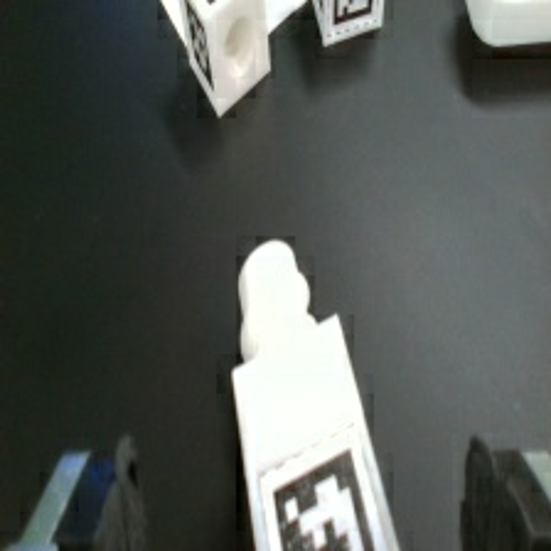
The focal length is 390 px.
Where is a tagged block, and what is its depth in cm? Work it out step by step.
Position in the image: (227, 47)
Edge pixels: (191, 59), (267, 49)
Apparent size = √((267 − 191)² + (59 − 49)²) = 77 px
Real size ≈ 3.7 cm
Distance = focal length × real size / apparent size = 390 × 3.7 / 77 = 18.7 cm
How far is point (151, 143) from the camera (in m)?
0.18
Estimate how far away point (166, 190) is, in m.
0.17
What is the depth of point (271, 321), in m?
0.11
